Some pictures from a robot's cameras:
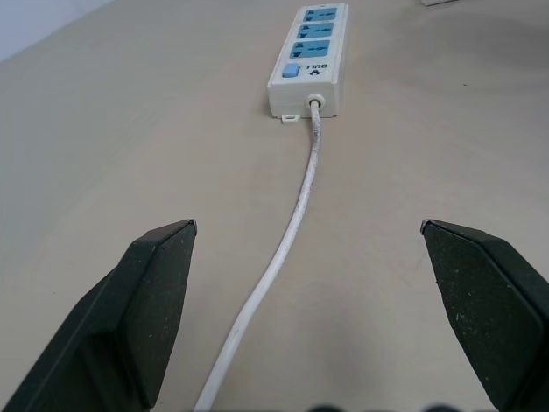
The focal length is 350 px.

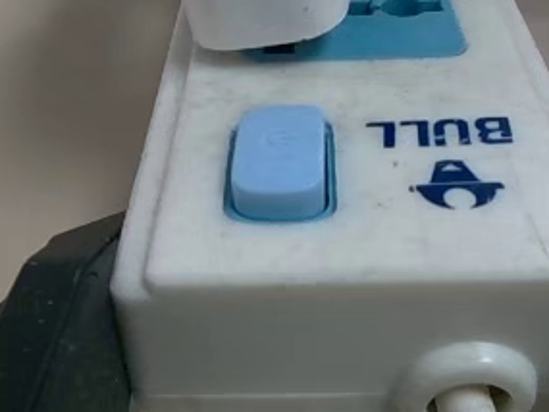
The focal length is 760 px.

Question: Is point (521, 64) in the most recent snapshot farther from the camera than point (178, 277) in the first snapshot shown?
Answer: Yes.

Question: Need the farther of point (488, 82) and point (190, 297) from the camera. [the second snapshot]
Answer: Point (488, 82).

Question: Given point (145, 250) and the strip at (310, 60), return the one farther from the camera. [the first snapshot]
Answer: The strip at (310, 60).

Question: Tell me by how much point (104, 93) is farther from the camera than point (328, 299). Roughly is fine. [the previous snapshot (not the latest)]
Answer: 21 centimeters.

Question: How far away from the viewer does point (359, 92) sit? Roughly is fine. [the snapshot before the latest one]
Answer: 30 centimeters.

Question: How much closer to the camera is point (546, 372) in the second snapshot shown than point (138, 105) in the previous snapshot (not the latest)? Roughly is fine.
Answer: 26 centimeters.

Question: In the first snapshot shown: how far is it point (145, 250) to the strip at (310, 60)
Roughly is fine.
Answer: 25 centimeters.

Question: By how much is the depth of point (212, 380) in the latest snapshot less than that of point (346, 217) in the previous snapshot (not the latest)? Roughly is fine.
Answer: 12 centimeters.

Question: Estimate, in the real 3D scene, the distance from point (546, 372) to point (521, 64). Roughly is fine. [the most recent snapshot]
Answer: 5 centimeters.

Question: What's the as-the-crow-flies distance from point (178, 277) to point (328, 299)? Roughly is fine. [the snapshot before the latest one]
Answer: 11 centimeters.

